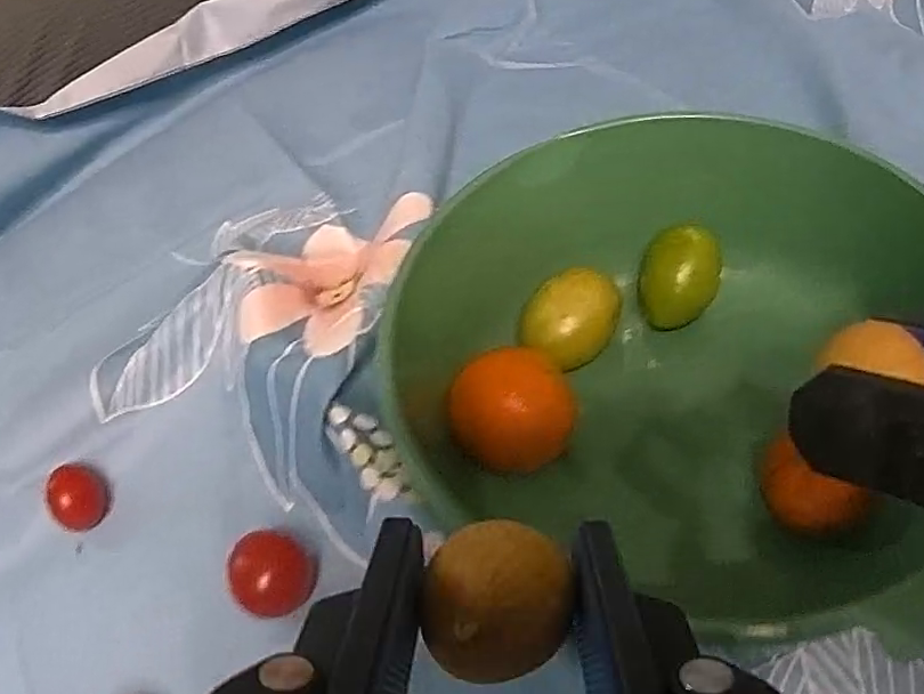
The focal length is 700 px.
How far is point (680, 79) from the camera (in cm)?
41.7
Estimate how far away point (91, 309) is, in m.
0.34
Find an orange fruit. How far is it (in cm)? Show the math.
Pixel: (512, 410)
Opposite edges: (466, 364), (558, 456)
Size in the image = √((558 − 466)² + (456 − 364)²) = 130 px
Physical size ≈ 4.5 cm
Depth = focal length × physical size ÷ size in the image = 700 × 4.5 ÷ 130 = 24.2 cm
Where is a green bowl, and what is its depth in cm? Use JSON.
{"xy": [829, 240], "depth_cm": 26.1}
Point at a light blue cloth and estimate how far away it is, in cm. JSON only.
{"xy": [49, 287], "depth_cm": 36.5}
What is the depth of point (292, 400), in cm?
25.7
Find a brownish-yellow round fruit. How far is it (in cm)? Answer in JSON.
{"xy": [500, 580], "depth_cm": 10.3}
